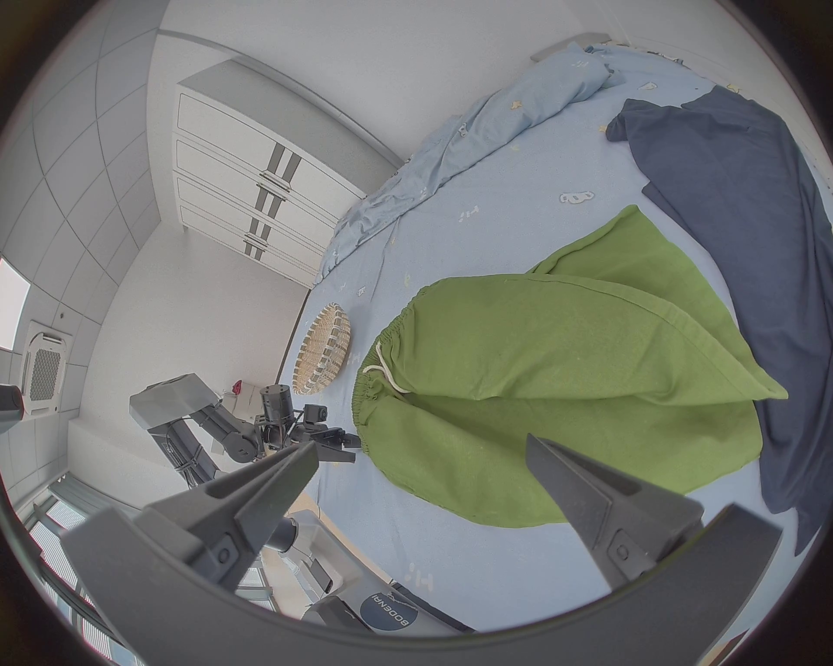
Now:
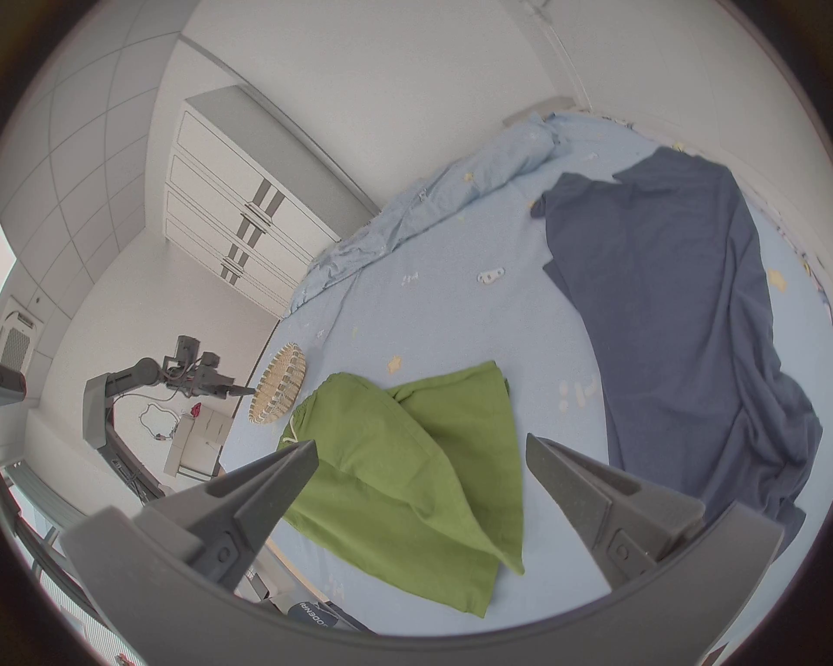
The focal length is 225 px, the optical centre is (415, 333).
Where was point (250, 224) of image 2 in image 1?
[268, 194]
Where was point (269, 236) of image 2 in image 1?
[290, 203]
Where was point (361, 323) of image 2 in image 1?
[413, 272]
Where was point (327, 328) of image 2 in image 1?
[370, 284]
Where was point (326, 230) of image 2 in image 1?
[350, 187]
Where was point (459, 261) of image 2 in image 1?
[530, 189]
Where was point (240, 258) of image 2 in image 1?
[262, 231]
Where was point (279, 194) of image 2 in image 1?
[294, 156]
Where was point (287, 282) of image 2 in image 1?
[314, 250]
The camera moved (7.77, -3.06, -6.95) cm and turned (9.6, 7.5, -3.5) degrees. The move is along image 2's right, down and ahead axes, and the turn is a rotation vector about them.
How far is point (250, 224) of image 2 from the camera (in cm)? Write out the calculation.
Same point in image 1: (268, 194)
Lens distortion: too large to triangulate
Depth by eye ≈ 134.3 cm
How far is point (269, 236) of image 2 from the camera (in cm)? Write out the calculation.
Same point in image 1: (290, 203)
Lens distortion: too large to triangulate
Depth by eye ≈ 143.3 cm
